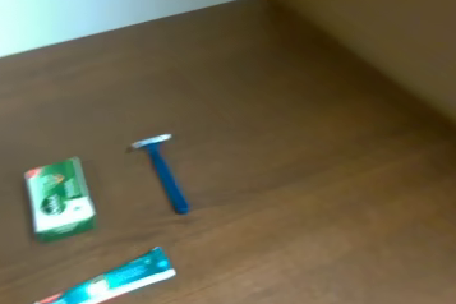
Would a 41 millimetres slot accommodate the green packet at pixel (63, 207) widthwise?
No.

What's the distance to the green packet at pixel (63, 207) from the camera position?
417 millimetres.

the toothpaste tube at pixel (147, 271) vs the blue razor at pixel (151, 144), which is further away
The blue razor.

